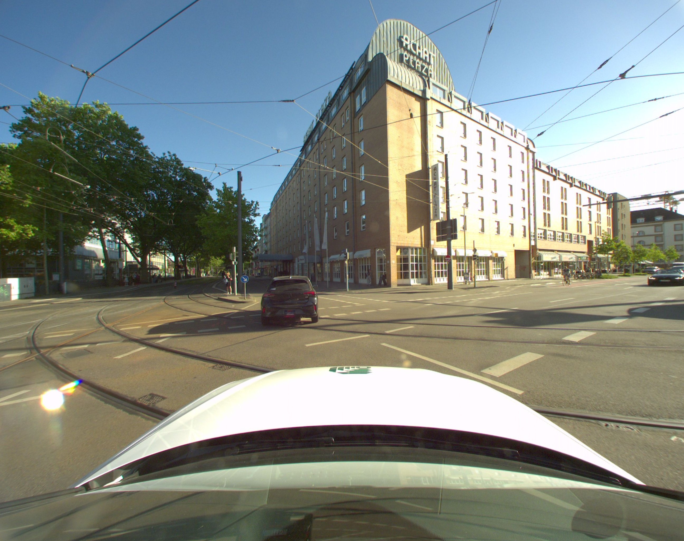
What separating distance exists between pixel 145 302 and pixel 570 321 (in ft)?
70.4

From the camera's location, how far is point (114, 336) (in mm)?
7064

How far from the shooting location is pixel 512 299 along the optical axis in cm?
1300

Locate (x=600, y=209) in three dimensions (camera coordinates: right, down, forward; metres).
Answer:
(57.50, -13.31, 57.98)

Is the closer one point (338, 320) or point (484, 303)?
point (338, 320)

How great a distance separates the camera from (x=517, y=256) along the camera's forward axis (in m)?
40.9

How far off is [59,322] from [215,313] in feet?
18.1

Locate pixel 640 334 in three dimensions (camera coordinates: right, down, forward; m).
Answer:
(6.45, 1.41, 5.63)

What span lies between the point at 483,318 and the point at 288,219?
58404mm

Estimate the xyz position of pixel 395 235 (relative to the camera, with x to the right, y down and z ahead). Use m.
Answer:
(4.57, -3.13, 24.20)

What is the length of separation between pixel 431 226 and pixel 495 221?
506 inches

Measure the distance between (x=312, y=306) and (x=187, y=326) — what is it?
426cm

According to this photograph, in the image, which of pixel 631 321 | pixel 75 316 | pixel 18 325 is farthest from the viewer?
pixel 75 316

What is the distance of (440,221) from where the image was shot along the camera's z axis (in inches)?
1098

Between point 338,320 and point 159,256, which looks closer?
point 338,320

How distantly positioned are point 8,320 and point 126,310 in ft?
12.6

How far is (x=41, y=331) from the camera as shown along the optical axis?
319 inches

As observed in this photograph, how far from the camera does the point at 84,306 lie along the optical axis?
15.3 m

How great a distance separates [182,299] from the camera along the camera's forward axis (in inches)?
701

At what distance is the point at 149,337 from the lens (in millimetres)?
6743

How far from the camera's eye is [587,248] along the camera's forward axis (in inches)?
2070

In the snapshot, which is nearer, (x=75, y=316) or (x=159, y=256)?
(x=75, y=316)

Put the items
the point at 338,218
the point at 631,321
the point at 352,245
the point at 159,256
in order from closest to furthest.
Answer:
the point at 631,321 < the point at 352,245 < the point at 338,218 < the point at 159,256
